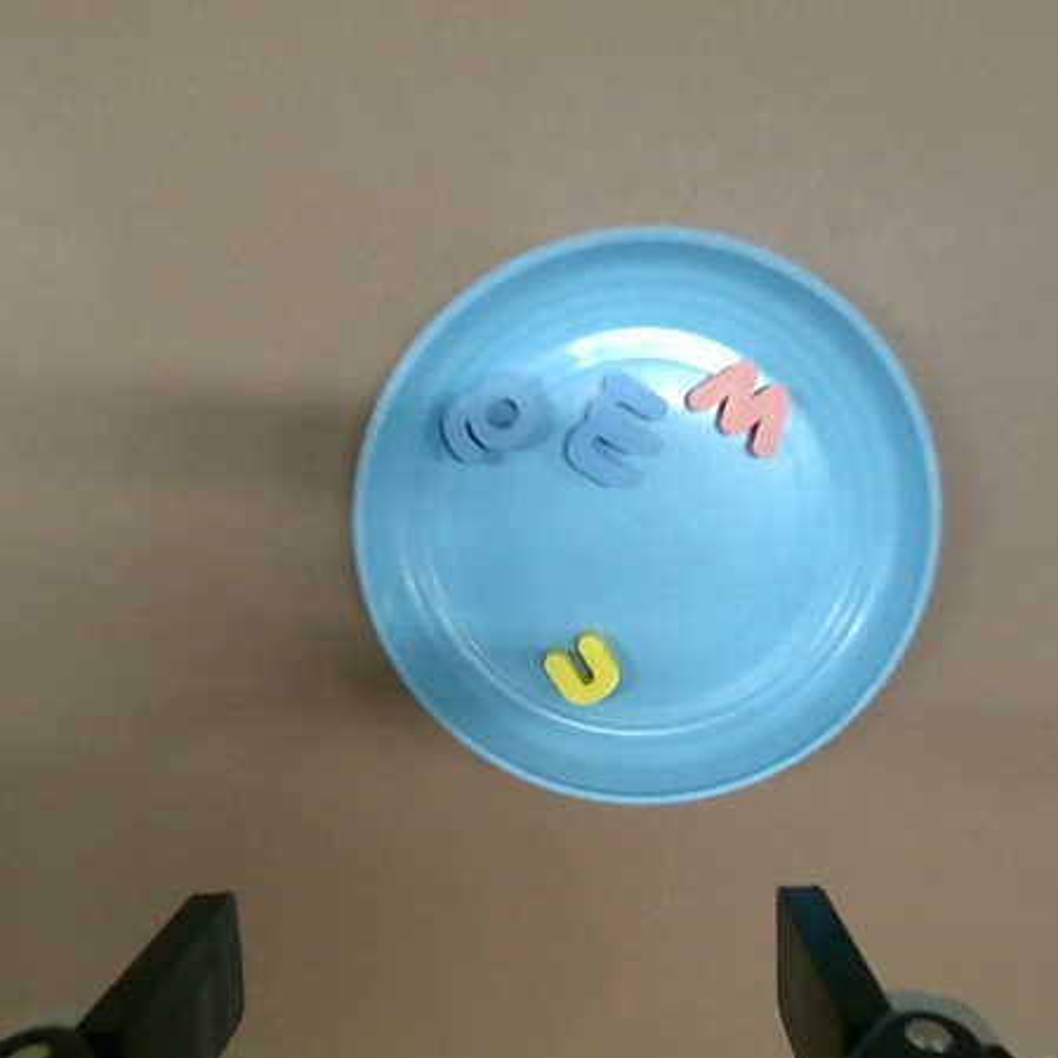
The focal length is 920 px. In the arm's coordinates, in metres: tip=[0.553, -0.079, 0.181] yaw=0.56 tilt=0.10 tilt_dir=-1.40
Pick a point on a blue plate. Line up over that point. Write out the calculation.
Blue plate: pixel (755, 604)
Going straight down, the gripper lands at: (555, 630)
Error right in the image ≈ 0.073 m
Error up in the image ≈ 0.010 m
Image right, in the arm's axes = (cos(yaw), sin(yaw)) = (cos(0.56), sin(0.56)) = (0.847, 0.531)
Image up, in the arm's axes = (-sin(yaw), cos(yaw)) = (-0.531, 0.847)
Move = error right × image right + error up × image up = 0.073 × (0.847, 0.531) + 0.010 × (-0.531, 0.847) = (0.057, 0.047) m
Target = tip + move = (0.553, -0.079) + (0.057, 0.047) = (0.610, -0.032) m
Length of the move = √(0.057² + 0.047²) = 0.074 m
Lined up to begin with (within 0.02 m)? 0.074 ≥ 0.02, so no
